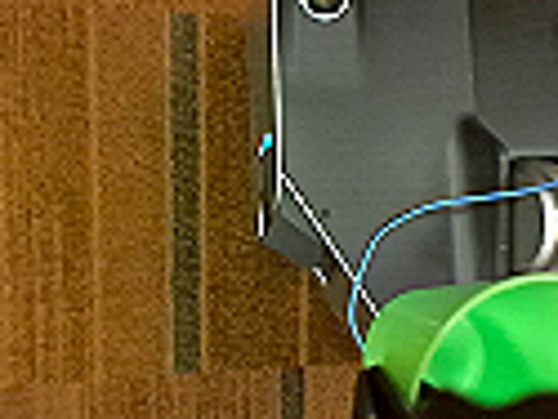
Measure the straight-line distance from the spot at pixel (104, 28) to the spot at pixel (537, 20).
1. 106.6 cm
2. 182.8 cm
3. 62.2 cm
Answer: 3
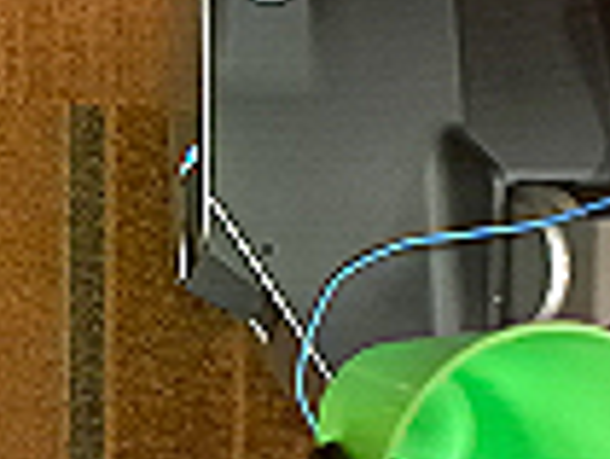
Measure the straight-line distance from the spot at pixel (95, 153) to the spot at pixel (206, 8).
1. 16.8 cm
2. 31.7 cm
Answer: 2
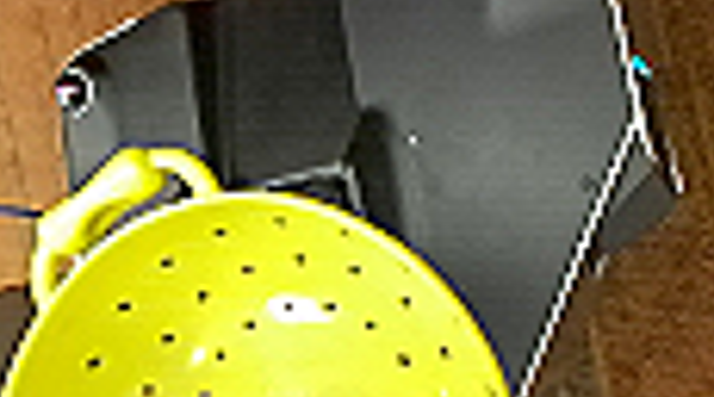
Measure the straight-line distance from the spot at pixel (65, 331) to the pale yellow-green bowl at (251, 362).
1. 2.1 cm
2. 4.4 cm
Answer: 2
